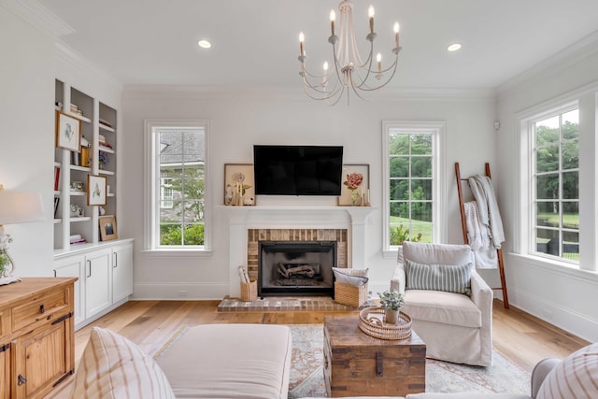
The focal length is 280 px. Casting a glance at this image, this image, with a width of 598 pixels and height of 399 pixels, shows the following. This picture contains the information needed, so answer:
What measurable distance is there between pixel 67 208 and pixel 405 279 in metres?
3.35

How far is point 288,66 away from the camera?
10.0ft

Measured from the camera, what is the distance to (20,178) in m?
2.08

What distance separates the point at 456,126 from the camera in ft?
12.3

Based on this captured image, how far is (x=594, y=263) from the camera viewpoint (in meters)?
2.56

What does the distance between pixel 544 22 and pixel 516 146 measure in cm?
151

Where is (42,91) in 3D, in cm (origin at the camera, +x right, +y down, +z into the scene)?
(-207, -88, 226)

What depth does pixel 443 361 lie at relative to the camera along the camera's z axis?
2195mm

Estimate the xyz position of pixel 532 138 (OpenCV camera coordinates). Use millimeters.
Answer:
(2796, -728, 3352)

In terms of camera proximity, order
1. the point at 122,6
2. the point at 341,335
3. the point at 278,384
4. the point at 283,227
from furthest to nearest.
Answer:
the point at 283,227
the point at 122,6
the point at 341,335
the point at 278,384

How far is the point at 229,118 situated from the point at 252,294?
7.46ft

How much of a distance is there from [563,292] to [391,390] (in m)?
2.50

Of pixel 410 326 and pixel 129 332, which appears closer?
pixel 410 326

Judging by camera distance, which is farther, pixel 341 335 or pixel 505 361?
pixel 505 361

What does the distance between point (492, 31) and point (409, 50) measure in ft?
2.22

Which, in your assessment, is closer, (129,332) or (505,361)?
(505,361)

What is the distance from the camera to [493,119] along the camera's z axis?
148 inches

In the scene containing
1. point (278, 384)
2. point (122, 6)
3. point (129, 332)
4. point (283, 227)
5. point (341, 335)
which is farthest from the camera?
point (283, 227)

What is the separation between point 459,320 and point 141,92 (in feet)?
14.0

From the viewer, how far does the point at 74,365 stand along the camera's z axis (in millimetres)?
2031

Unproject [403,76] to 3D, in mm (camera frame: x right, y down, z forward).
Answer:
(1229, -1455, 3297)

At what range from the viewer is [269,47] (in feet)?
8.75

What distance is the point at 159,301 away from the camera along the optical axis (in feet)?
11.8
